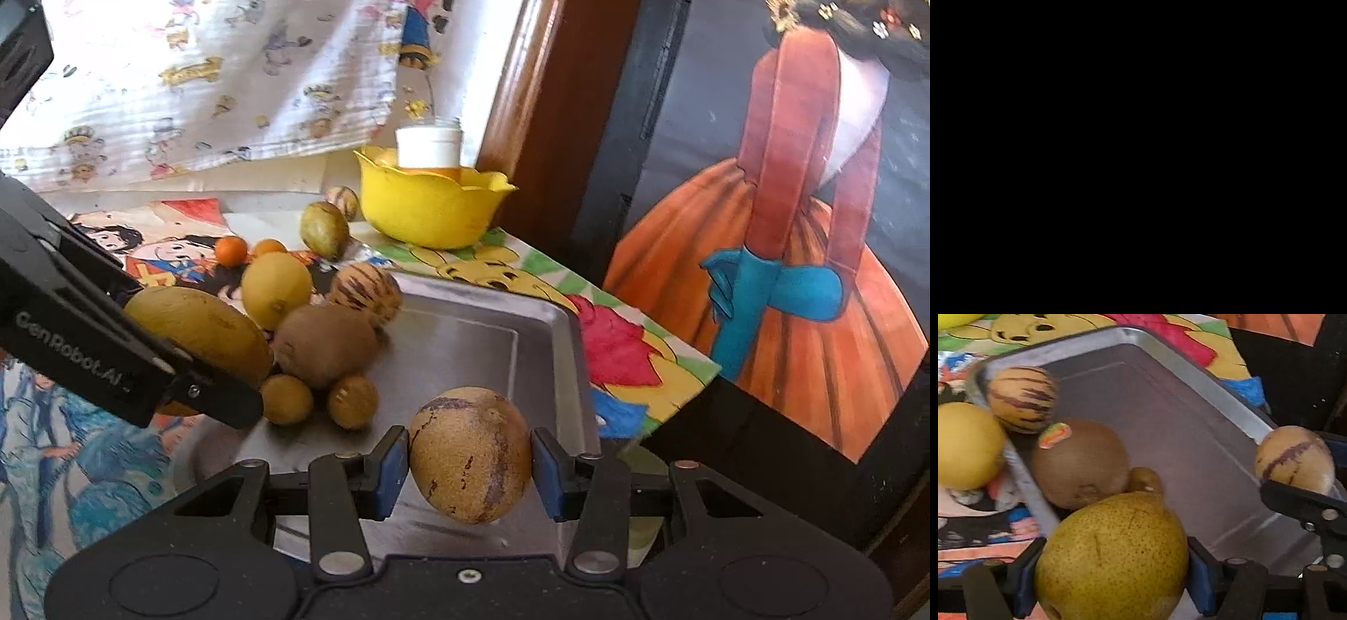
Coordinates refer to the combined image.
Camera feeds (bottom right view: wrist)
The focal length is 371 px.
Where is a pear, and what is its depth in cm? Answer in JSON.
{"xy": [1112, 569], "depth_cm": 10.9}
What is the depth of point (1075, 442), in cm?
20.5
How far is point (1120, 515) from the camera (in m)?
0.124
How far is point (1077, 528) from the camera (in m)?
0.122
